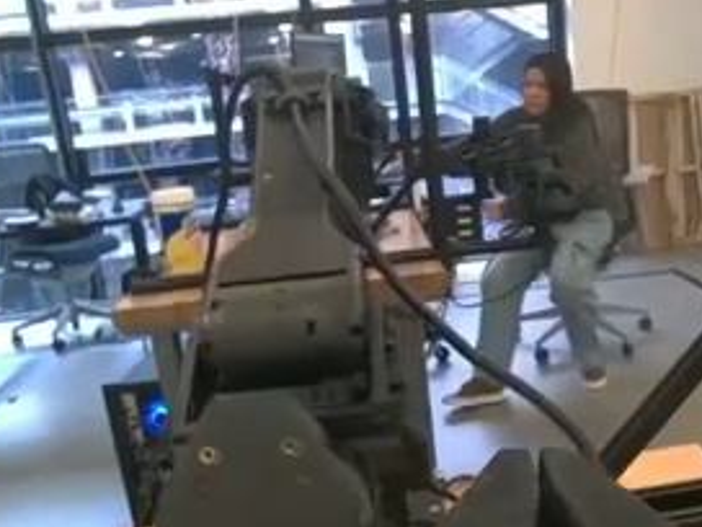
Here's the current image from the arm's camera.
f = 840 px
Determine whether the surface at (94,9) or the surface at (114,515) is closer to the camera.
surface at (114,515)
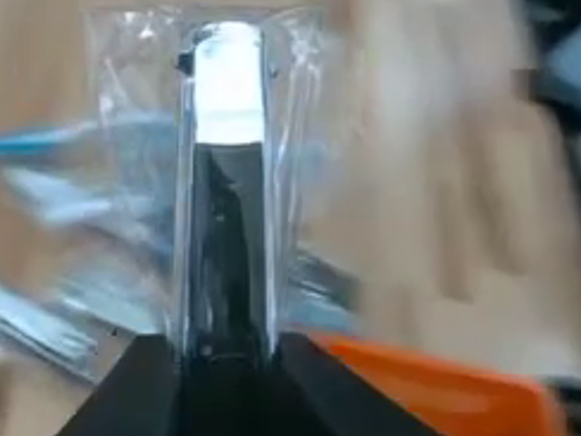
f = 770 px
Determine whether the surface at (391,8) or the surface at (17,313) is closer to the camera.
surface at (17,313)
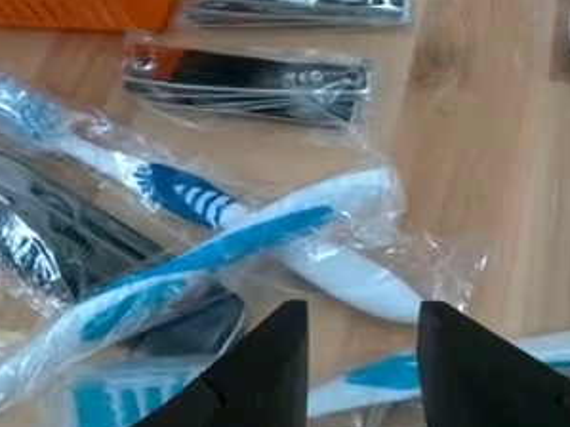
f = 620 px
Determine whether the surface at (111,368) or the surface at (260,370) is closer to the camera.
surface at (260,370)
